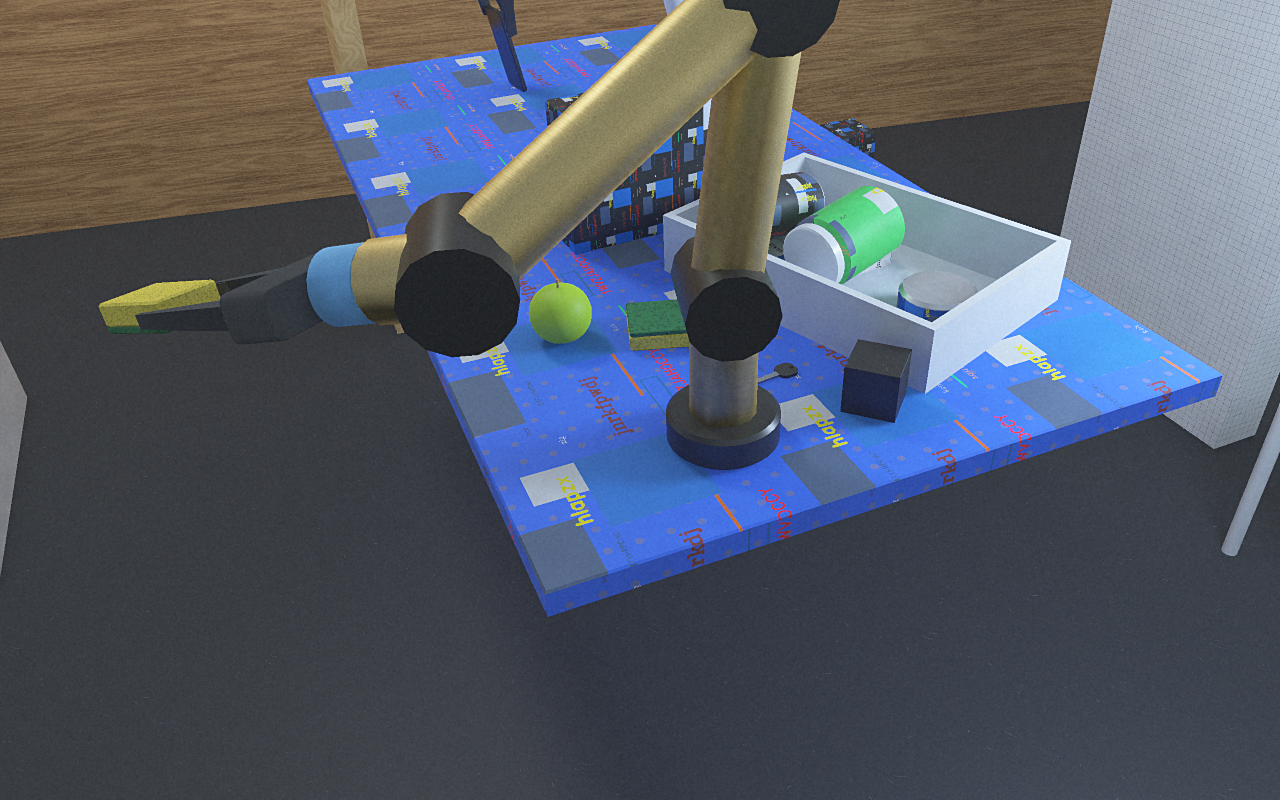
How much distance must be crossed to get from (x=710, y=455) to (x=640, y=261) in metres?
0.42

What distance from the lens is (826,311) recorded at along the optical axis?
1.08 m

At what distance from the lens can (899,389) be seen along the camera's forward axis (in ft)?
3.17

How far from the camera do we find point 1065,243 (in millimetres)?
1113

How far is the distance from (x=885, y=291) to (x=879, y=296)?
0.57 inches

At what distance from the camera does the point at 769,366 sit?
1.07 m

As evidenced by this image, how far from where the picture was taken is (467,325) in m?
0.68

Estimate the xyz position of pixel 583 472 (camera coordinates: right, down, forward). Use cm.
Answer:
(-5.3, 6.7, 94.3)

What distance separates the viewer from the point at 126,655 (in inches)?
73.63

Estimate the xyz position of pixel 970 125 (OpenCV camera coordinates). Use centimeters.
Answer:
(125.0, -103.8, 383.1)

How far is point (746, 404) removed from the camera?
0.93m

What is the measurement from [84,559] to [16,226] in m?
1.80

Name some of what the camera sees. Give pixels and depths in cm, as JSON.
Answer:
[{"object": "key", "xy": [780, 372], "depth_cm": 105.8}, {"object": "can", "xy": [933, 293], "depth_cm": 110.9}]

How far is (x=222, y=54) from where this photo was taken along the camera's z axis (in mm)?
3195

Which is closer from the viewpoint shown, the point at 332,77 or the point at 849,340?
the point at 849,340

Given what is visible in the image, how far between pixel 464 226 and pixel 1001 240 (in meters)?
0.73

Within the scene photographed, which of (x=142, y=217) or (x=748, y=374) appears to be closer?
(x=748, y=374)

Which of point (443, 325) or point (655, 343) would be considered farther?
point (655, 343)
